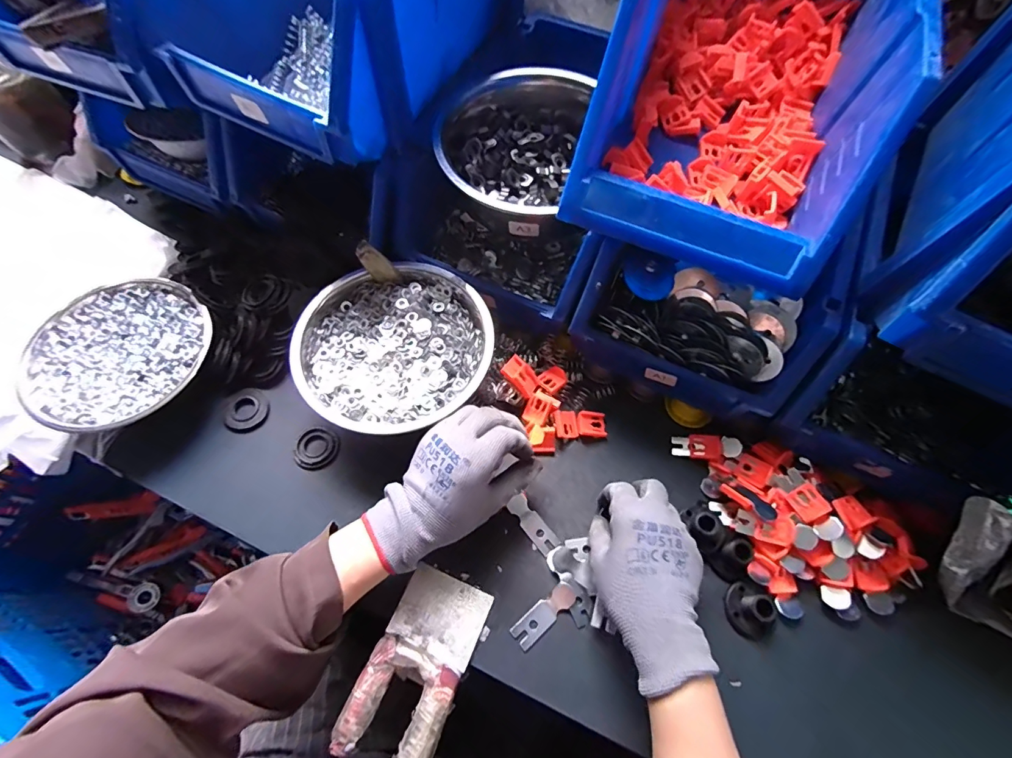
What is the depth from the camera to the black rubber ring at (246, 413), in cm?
45.9
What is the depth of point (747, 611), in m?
0.36
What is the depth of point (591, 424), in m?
0.45
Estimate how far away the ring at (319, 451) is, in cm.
44.1
